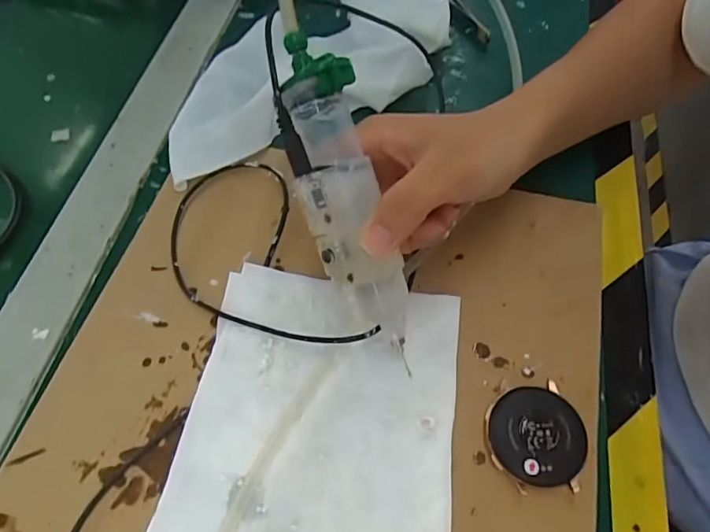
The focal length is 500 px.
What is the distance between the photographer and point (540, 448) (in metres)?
0.218

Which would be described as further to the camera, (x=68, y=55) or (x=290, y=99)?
(x=68, y=55)

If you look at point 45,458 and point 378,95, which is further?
point 378,95

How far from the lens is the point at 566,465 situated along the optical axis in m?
0.215

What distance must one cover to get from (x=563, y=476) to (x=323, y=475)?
0.341 ft

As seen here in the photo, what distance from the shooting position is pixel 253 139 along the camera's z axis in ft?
1.017

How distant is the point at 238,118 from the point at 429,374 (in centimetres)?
19.7

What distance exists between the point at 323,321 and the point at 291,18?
0.143 meters

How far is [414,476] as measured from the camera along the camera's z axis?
21.9 cm

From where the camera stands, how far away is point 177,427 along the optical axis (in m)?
0.236

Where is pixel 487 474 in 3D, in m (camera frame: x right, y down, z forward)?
(0.059, 0.094, 0.222)

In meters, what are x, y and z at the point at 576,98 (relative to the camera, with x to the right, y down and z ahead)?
(0.120, -0.091, 0.270)

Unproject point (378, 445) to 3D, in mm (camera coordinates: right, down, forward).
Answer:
(11, 82, 227)

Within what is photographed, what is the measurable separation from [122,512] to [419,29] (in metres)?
0.344

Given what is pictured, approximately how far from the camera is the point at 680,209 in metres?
1.187

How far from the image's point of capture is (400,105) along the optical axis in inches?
13.69

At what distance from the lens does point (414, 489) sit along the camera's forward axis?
0.217m

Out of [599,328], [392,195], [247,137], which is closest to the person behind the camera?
[392,195]

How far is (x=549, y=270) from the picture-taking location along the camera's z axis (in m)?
0.274

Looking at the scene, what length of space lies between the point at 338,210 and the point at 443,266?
0.274 feet

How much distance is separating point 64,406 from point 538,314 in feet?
0.800

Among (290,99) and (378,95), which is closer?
(290,99)

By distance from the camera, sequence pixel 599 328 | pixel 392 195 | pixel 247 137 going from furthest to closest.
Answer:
pixel 247 137, pixel 599 328, pixel 392 195
